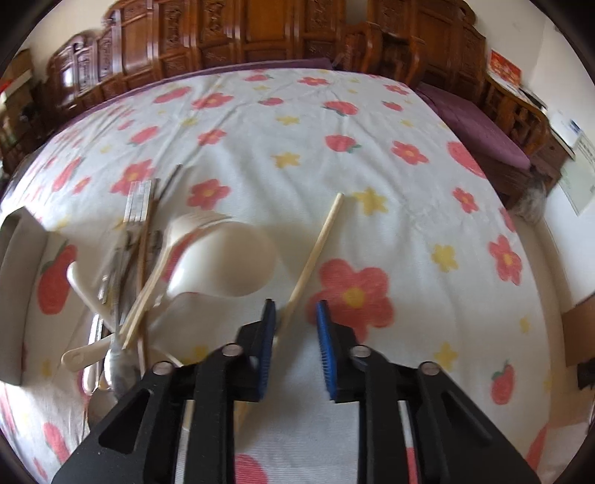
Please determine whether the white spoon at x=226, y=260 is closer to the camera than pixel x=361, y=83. yes
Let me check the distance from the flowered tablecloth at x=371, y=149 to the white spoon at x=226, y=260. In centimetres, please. around 18.8 cm
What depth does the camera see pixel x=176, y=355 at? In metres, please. around 0.112 m
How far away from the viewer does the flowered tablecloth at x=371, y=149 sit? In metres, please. around 0.214 m
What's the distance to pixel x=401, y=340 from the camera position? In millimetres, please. around 121 mm
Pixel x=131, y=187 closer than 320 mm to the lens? yes
